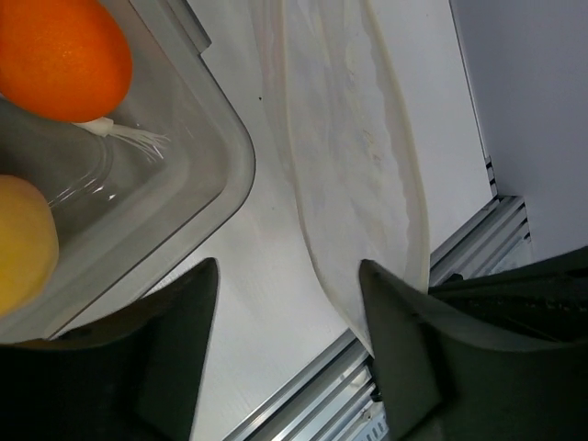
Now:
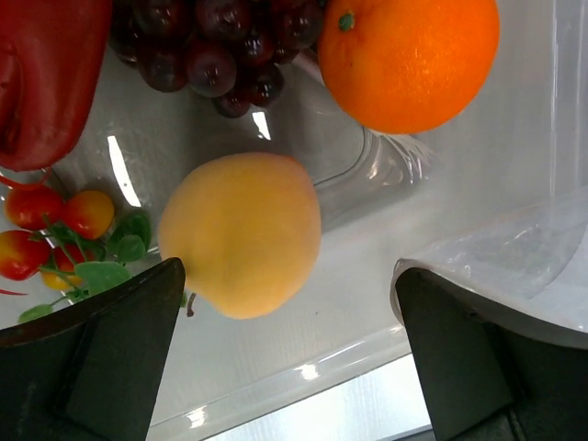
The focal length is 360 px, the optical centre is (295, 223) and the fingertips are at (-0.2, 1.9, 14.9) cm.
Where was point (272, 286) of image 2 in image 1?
out of view
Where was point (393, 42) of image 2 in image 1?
[14, 43]
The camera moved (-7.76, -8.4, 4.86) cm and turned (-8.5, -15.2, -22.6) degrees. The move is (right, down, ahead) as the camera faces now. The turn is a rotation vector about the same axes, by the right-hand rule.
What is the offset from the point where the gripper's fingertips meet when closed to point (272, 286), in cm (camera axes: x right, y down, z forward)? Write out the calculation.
Match in image 1: out of view, so can't triangulate
Depth by eye ≈ 16.0 cm
Right of the camera = (x - centre x) × depth / focal length = (272 - 295) × 16.0 / 360 = -1.0 cm
Down from the camera = (y - centre y) × depth / focal length = (286 - 223) × 16.0 / 360 = 2.8 cm
From the fingertips = (right, down, depth) - fingertips = (-1.0, 2.8, 16.0) - (-0.2, 1.9, 14.9) = (-0.8, 0.9, 1.1) cm
Is that point where the fingertips would close? maybe
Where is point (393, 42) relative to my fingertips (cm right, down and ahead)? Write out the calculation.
Match in image 1: (14, 43)
Lens distortion: small
With the camera's turn undone = (14, 43) rotated by (8.5, 15.2, 22.6) degrees = (214, -76)
Parallax in x = 214 - 393 = -179 px
Pixels from centre = 214 - 295 = -81 px
Depth = (focal length × move right - pixels from centre × move ahead) / parallax = (360 × (-7.76) - (-81) × 4.86) / (-179) = (-2793.6 - (-393.66)) / (-179) = -2399.94 / (-179) = 13.4 cm
Right of the camera = (x - centre x) × depth / focal length = (393 - 295) × 13.4 / 360 = 3.6 cm
Down from the camera = (y - centre y) × depth / focal length = (42 - 223) × 13.4 / 360 = -6.7 cm
From the fingertips = (right, down, depth) - fingertips = (3.6, -6.7, 13.4) - (-0.2, 1.9, 14.9) = (3.8, -8.6, -1.5) cm
Is that point where the fingertips would close? no
